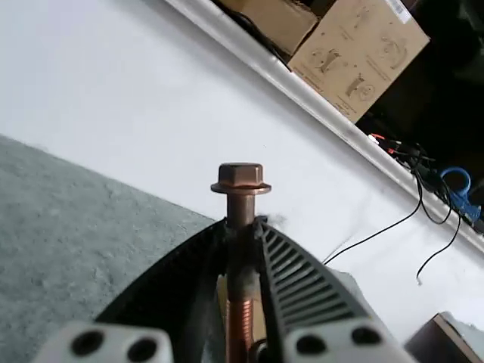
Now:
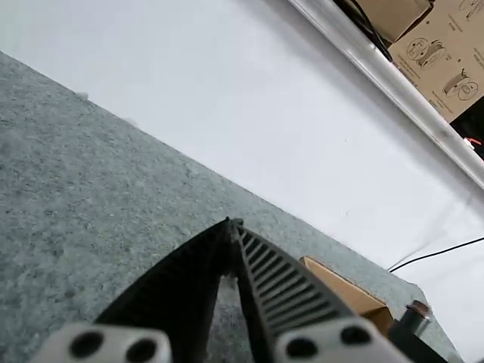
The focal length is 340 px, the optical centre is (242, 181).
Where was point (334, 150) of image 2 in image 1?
[256, 156]
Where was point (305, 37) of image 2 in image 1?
[212, 53]
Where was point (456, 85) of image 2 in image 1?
[356, 87]
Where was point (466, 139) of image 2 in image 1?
[370, 135]
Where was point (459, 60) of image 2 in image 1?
[355, 66]
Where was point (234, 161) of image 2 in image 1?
[158, 177]
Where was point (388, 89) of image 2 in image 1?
[295, 97]
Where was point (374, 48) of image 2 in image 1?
[276, 60]
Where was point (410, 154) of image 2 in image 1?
[324, 154]
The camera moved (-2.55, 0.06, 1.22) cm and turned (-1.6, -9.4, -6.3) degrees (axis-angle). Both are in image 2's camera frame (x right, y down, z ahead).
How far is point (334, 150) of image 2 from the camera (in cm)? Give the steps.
Match in image 1: (256, 156)
Lens distortion: small
Without the rotation = (256, 156) rotated by (1.6, 9.4, 6.3) degrees = (316, 151)
Shift in x = 316 - 334 = -18 px
Pixels from centre = 316 - 242 = 74 px
Depth = (focal length · move right - pixels from centre · move ahead) / shift = (340 · (-2.55) - 74 · 1.22) / (-18) = (-867 - 90.28) / (-18) = -957.28 / (-18) = 53.2 cm
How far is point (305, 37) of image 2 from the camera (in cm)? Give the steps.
Match in image 1: (212, 53)
Lens distortion: small
Without the rotation = (212, 53) rotated by (1.6, 9.4, 6.3) degrees = (283, 42)
Shift in x = 283 - 305 = -22 px
Pixels from centre = 283 - 242 = 41 px
Depth = (focal length · move right - pixels from centre · move ahead) / shift = (340 · (-2.55) - 41 · 1.22) / (-22) = (-867 - 50.02) / (-22) = -917.02 / (-22) = 41.7 cm
